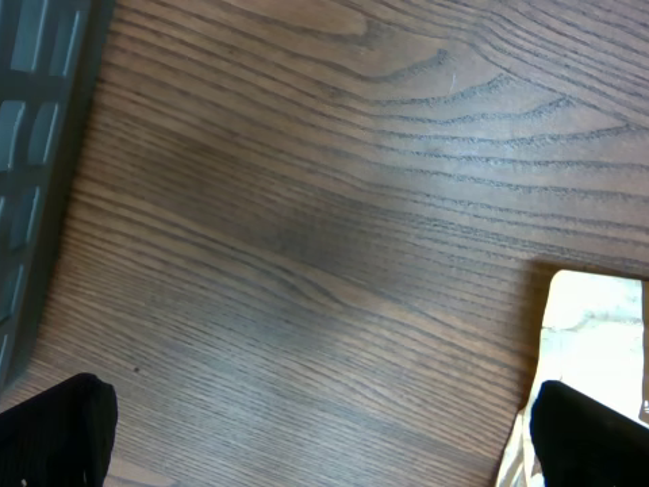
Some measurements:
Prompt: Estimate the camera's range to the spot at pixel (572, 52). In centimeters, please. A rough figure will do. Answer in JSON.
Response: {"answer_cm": 20}

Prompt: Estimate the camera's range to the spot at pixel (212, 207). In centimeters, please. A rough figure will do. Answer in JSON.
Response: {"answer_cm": 23}

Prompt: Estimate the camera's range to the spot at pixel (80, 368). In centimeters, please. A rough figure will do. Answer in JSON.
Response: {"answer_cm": 25}

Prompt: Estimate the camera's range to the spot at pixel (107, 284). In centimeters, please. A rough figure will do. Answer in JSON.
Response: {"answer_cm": 24}

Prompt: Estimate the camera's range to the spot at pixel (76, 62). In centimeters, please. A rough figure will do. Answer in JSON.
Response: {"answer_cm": 18}

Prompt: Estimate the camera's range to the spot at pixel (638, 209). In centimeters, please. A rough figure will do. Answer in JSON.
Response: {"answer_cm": 22}

